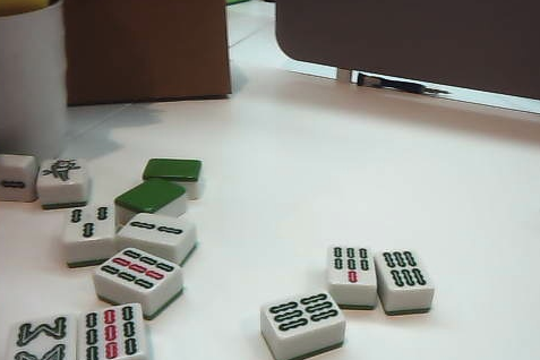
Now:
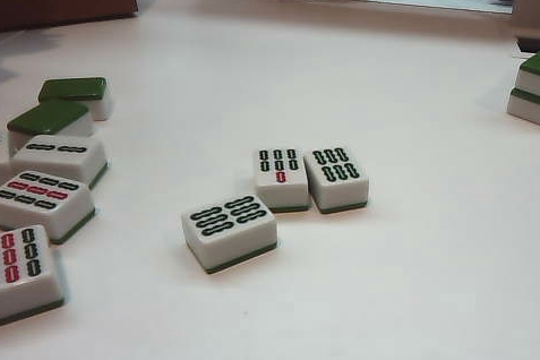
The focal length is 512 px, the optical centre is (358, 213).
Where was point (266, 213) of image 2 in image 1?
[337, 313]
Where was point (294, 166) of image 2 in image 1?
[365, 267]
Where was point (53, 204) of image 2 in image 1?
[151, 283]
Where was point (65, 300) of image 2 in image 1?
out of view
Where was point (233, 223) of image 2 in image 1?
[307, 320]
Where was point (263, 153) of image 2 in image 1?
[337, 250]
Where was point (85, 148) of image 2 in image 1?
[181, 230]
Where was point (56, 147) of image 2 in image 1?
[156, 227]
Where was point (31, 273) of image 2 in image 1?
[128, 351]
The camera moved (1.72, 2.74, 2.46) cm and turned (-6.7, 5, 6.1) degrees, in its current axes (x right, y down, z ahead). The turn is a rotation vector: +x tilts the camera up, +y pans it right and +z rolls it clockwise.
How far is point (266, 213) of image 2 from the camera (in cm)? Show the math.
In image 1: (337, 313)
Lens distortion: small
Corrected for the turn = (337, 313) rotated by (6.7, -5, -6.1) degrees = (300, 256)
Shift in y = 256 - 213 = 43 px
Pixels from centre = 256 - 213 = 43 px
Depth = (focal length * move down - pixels from centre * move ahead) / shift = (512 * 2.74 - 43 * 2.46) / 43 = (1402.88 - 105.78) / 43 = 1297.1 / 43 = 30.2 cm
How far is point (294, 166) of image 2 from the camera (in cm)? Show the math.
In image 1: (365, 267)
Lens distortion: small
Corrected for the turn = (365, 267) rotated by (6.7, -5, -6.1) degrees = (323, 208)
Shift in y = 208 - 166 = 42 px
Pixels from centre = 208 - 213 = -5 px
Depth = (focal length * move down - pixels from centre * move ahead) / shift = (512 * 2.74 - (-5) * 2.46) / 42 = (1402.88 - (-12.3)) / 42 = 1415.18 / 42 = 33.7 cm
